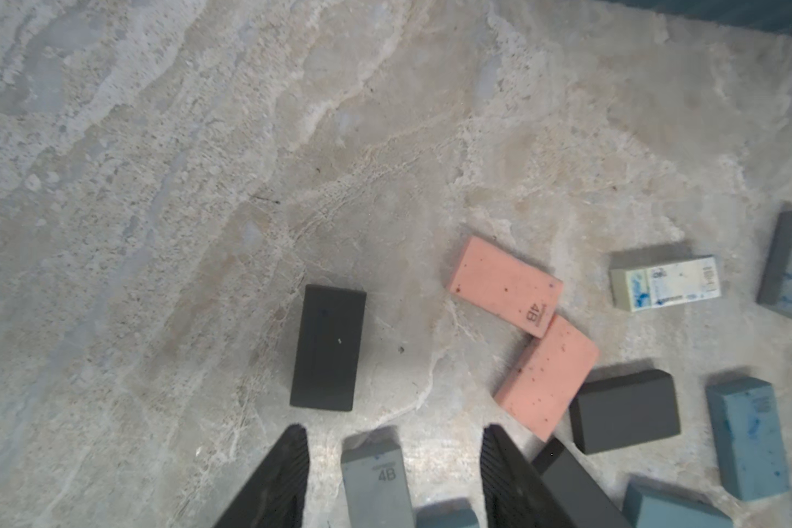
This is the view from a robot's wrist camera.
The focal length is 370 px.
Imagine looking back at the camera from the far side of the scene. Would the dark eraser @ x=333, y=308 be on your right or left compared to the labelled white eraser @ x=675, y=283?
right
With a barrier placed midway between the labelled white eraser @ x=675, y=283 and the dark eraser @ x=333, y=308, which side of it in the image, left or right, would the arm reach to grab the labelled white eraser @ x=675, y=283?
right
